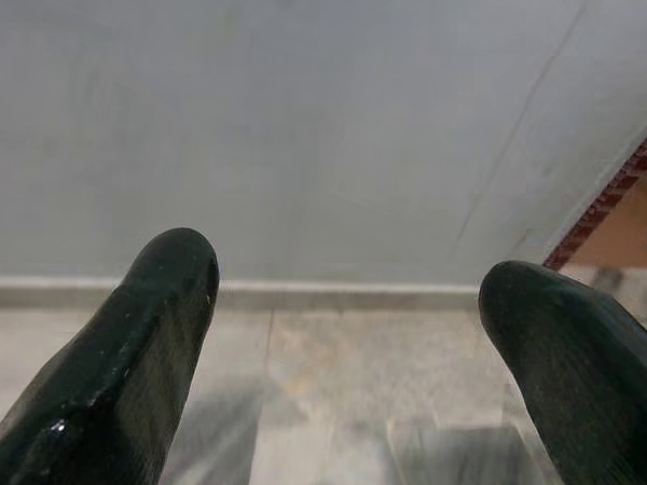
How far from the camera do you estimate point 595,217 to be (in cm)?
98.2

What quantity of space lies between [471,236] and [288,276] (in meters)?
0.427

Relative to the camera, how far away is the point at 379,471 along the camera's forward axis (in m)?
0.828

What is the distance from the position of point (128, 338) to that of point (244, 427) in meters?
0.844

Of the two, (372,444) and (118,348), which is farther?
(372,444)

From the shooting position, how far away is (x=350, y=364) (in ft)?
3.171

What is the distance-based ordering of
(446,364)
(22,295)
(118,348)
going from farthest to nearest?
(446,364) > (22,295) > (118,348)

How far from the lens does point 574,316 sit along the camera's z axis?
0.242 feet

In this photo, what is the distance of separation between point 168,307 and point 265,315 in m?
0.951

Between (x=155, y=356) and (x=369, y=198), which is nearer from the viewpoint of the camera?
(x=155, y=356)

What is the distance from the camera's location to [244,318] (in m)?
0.984

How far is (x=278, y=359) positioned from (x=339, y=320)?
185 millimetres

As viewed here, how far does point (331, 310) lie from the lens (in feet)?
3.478

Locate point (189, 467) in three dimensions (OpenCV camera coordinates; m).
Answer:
(-0.237, 0.397, 0.760)

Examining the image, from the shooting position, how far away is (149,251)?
0.091m

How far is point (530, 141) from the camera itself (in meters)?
0.846

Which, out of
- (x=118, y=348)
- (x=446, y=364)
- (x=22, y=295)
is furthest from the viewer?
(x=446, y=364)

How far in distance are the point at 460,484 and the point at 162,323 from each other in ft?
3.123

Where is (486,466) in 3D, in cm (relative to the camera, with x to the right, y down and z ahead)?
(33.2, 45.7, 88.1)

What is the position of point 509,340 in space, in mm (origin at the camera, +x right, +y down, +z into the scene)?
(39, 21, 91)

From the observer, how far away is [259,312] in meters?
1.005

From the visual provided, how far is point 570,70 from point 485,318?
2.711 feet

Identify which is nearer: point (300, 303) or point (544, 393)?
point (544, 393)
